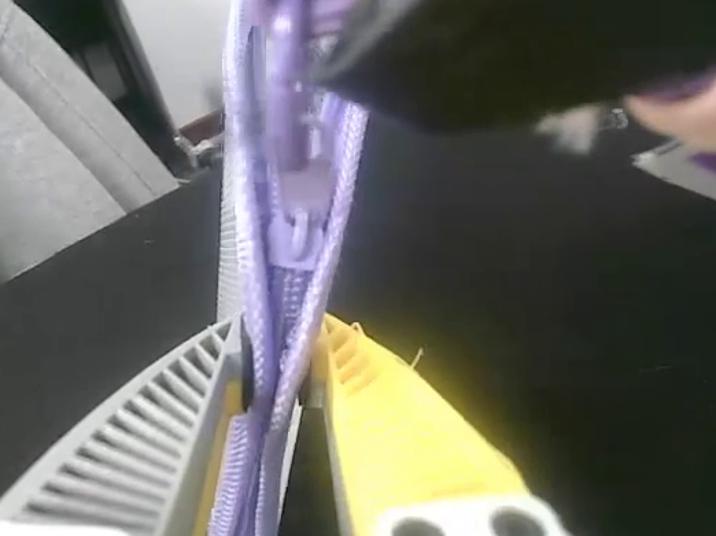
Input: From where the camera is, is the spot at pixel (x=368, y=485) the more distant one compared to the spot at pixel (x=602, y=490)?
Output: no
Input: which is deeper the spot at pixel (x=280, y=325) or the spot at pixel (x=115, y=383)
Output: the spot at pixel (x=115, y=383)
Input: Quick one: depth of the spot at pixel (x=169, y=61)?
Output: 165.9 cm
